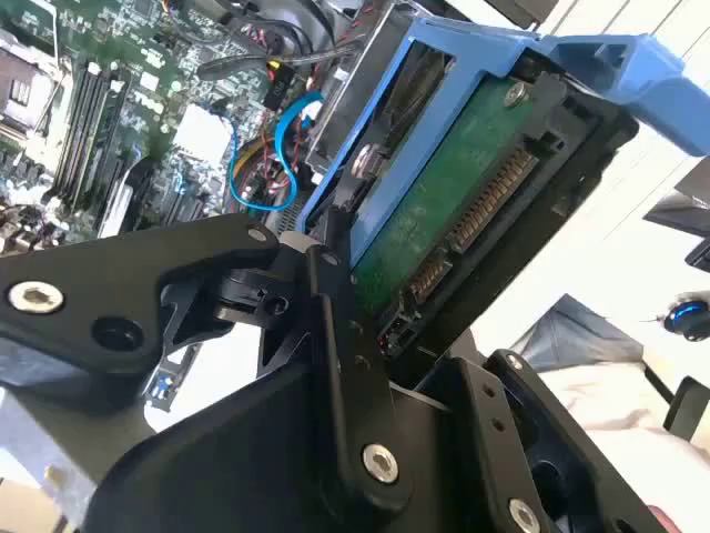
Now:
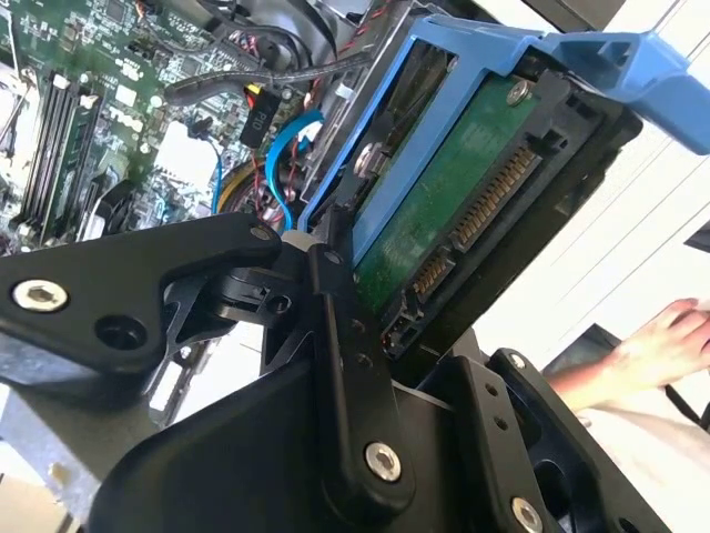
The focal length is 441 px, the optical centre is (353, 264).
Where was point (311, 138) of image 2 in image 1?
[312, 117]
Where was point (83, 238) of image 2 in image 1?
[112, 208]
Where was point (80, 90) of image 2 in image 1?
[110, 76]
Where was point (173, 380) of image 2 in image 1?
hidden
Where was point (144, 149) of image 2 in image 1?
[164, 129]
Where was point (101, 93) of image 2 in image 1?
[128, 79]
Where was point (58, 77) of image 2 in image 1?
[92, 64]
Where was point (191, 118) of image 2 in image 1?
[206, 101]
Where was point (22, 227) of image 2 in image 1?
[54, 199]
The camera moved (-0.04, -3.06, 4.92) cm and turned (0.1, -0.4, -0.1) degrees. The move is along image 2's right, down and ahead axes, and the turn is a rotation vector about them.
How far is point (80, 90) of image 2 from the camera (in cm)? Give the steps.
In image 1: (110, 76)
Lens distortion: small
Corrected for the turn = (110, 76) rotated by (-0.1, 0.4, 0.1) degrees = (115, 77)
Parallax in x = 115 - 80 = 35 px
Pixels from centre = 115 - 353 = -238 px
Depth = (focal length * move right - pixels from centre * move ahead) / parallax = (441 * (-0.04) - (-238) * 4.92) / 35 = (-17.64 - (-1170.96)) / 35 = 1153.32 / 35 = 33.0 cm
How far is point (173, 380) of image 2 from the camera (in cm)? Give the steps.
In image 1: hidden, so can't triangulate
Estimated depth ≈ 41.4 cm
